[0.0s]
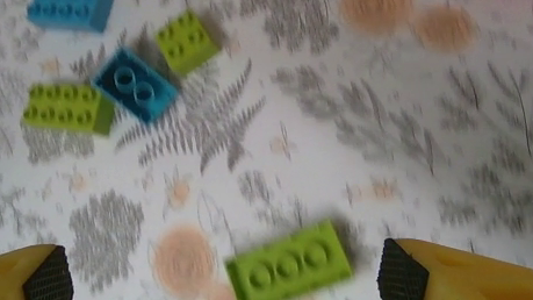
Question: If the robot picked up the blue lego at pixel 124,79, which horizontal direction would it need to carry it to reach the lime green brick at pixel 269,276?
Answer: right

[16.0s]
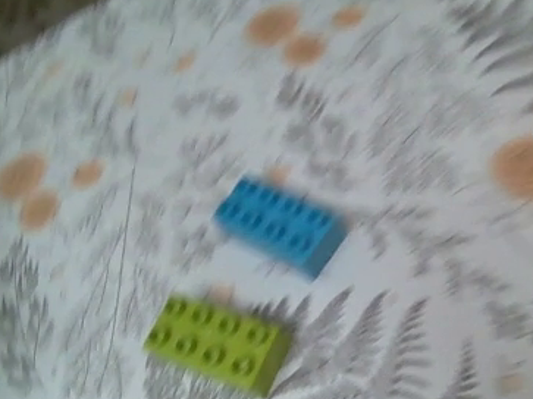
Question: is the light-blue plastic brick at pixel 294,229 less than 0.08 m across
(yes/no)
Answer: yes

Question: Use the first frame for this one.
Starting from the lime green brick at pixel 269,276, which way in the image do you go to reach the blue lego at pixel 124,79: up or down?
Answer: up

